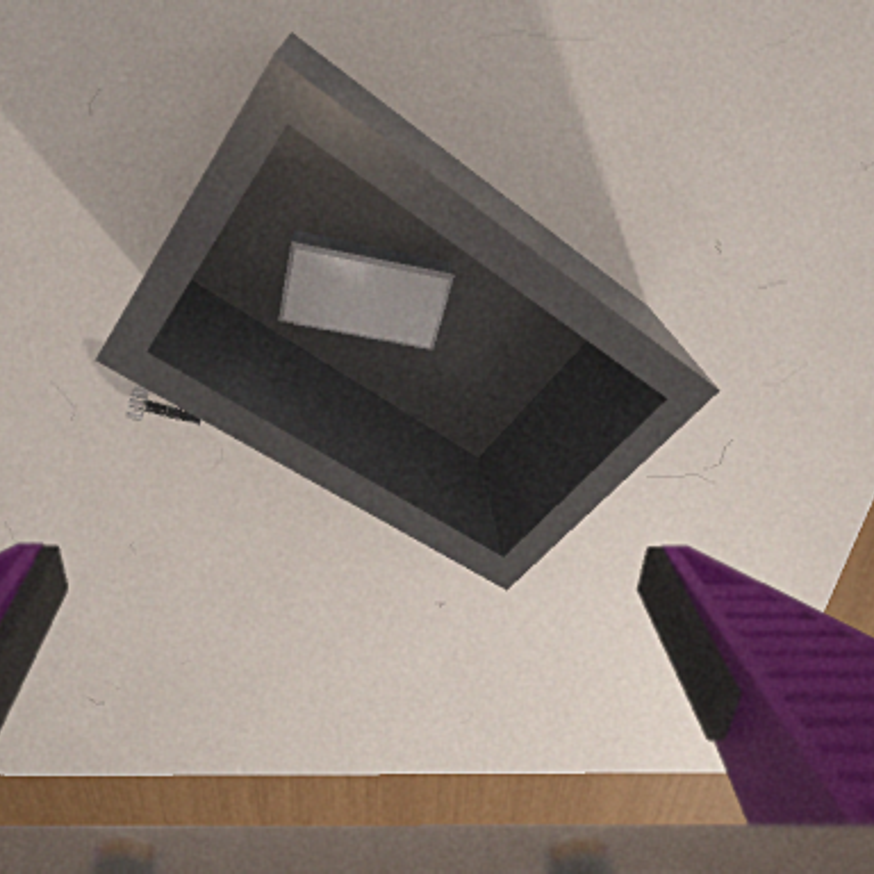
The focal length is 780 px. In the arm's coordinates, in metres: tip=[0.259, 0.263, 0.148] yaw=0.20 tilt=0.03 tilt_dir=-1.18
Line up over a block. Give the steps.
Block: at (365, 290)
Going straight down, the gripper lands at: (352, 303)
Gap right in the image ≈ 0.003 m
Gap up in the image ≈ 0.005 m
Image right, in the arm's axes = (cos(yaw), sin(yaw)) = (cos(0.20), sin(0.20)) = (0.980, 0.199)
Image up, in the arm's axes = (-sin(yaw), cos(yaw)) = (-0.199, 0.980)
Move = gap right × image right + gap up × image up = 0.003 × (0.980, 0.199) + 0.005 × (-0.199, 0.980) = (0.002, 0.005) m
New position = tip + move = (0.259, 0.263) + (0.002, 0.005) = (0.261, 0.268) m
Distance to move = √(0.002² + 0.005²) = 0.005 m
Lined up already (within 0.02 m)? 0.005 < 0.02, so yes
